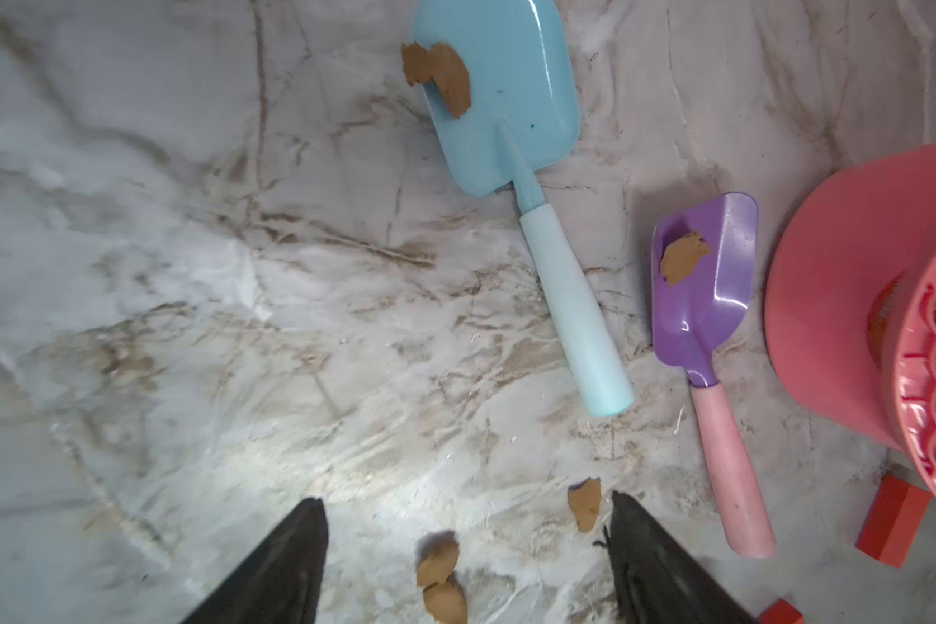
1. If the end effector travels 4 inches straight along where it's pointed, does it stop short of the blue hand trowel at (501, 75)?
Yes
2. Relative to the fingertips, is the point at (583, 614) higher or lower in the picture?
Lower
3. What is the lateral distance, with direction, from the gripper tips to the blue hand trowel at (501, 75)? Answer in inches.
Right: 0.6 inches
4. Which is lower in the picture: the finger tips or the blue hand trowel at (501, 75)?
The finger tips
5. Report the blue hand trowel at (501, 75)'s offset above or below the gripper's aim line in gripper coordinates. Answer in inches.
Up: 3.8 inches
